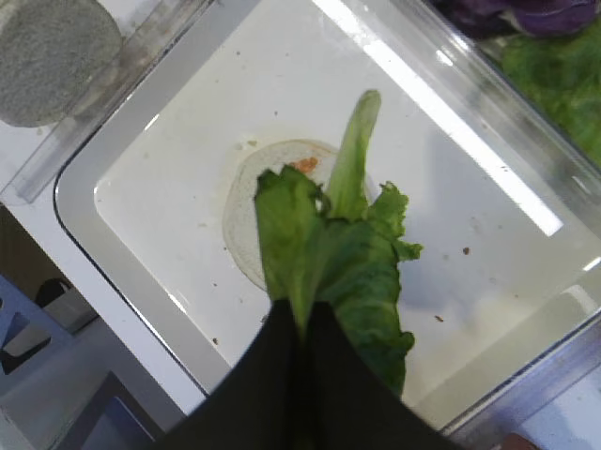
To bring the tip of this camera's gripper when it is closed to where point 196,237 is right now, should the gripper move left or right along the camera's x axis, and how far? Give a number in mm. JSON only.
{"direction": "left", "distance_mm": 67}

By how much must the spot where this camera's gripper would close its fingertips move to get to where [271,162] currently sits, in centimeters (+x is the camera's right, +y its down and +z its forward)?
(-1.8, -6.1, 14.2)

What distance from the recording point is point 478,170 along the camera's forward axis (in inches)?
9.97

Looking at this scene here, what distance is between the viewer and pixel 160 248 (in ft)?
0.974

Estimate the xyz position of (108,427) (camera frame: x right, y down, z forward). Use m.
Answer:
(-0.223, 0.250, 0.531)

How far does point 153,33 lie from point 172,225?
0.391 ft

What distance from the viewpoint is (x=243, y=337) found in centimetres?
28.9

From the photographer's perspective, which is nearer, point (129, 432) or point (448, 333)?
point (448, 333)

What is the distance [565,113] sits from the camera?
0.726 ft

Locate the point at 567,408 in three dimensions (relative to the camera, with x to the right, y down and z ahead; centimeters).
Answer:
(14.6, 10.9, 25.6)

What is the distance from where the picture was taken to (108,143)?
0.286m

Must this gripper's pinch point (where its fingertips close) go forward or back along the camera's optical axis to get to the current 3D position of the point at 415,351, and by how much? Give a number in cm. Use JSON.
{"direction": "forward", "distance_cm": 14.8}

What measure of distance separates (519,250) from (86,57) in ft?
0.873

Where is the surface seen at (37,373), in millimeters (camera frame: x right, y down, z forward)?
(-307, 188, 534)

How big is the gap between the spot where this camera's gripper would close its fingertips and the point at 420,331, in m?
0.165

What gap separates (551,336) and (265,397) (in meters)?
0.217

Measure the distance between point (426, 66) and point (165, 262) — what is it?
7.82 inches

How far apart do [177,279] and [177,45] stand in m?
0.144

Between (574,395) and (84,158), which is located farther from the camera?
(84,158)

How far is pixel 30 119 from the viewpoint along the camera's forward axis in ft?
0.876

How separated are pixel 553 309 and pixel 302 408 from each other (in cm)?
20.0

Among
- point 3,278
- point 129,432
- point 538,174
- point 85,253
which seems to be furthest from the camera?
point 129,432

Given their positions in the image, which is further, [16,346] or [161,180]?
[16,346]

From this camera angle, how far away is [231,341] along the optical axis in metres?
0.292

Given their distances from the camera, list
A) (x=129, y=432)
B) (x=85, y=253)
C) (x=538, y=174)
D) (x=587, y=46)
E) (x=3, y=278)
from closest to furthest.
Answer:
(x=587, y=46)
(x=538, y=174)
(x=85, y=253)
(x=3, y=278)
(x=129, y=432)

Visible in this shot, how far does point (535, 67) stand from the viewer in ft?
0.732

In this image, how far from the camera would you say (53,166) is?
0.300 meters
